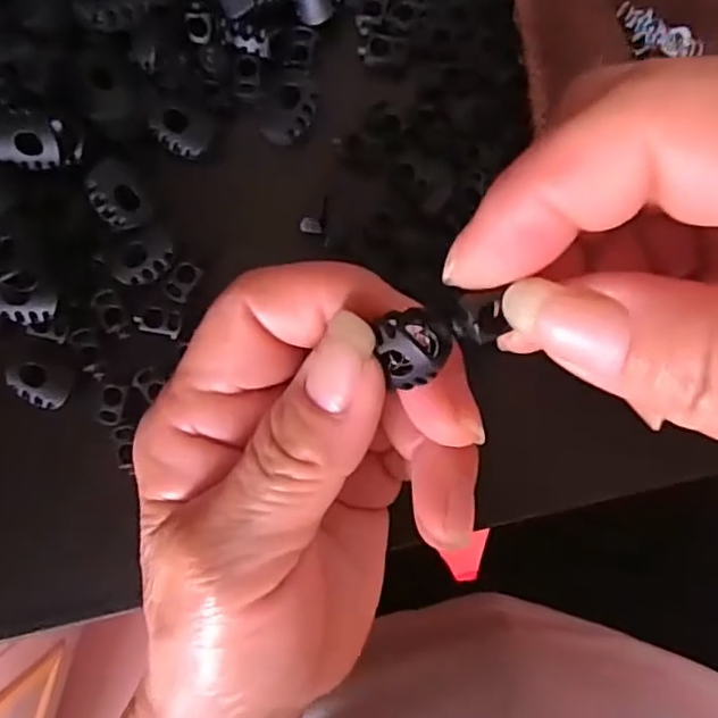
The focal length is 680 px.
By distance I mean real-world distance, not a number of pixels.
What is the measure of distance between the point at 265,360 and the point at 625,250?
0.08 metres

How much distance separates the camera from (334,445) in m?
0.14

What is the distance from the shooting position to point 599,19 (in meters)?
0.21

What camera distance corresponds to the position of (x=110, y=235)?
0.21 metres

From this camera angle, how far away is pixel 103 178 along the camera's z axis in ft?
0.67

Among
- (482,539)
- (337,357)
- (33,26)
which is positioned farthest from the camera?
(482,539)

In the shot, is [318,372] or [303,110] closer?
[318,372]

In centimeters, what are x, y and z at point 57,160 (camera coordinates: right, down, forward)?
(-8.7, -5.7, 19.6)

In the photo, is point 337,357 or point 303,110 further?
point 303,110

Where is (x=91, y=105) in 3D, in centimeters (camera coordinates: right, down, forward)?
(-8.0, -7.5, 20.2)

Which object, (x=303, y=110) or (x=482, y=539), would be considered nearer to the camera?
(x=303, y=110)

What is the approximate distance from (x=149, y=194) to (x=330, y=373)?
0.347 feet

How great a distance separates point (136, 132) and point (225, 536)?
0.13 meters

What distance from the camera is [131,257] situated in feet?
0.70

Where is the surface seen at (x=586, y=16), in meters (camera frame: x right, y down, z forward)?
(0.069, -0.103, 0.205)

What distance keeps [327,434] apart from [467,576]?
14.58 inches

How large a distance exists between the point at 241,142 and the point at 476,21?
82mm

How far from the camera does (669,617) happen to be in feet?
1.47

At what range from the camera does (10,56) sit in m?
0.19

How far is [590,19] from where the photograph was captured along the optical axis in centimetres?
20.5

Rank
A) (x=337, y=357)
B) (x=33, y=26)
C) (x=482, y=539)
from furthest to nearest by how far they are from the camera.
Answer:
(x=482, y=539) > (x=33, y=26) > (x=337, y=357)

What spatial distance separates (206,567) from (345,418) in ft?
0.14

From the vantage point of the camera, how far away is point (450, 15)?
21.1 cm
